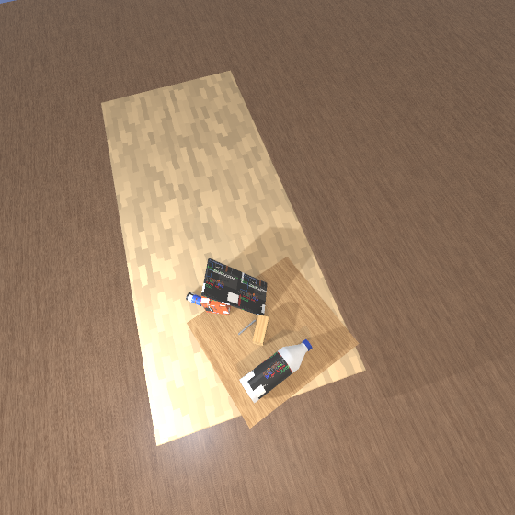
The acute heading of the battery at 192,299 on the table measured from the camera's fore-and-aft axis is 62°.
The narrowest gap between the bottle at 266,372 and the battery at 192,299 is 9.5 inches.
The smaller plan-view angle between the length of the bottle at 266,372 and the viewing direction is 59°.
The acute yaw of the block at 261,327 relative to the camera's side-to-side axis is 76°.
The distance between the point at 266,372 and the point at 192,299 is 12.1 inches.
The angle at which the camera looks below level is 65°.
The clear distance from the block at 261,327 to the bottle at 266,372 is 1.5 inches.
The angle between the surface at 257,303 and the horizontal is 45°.
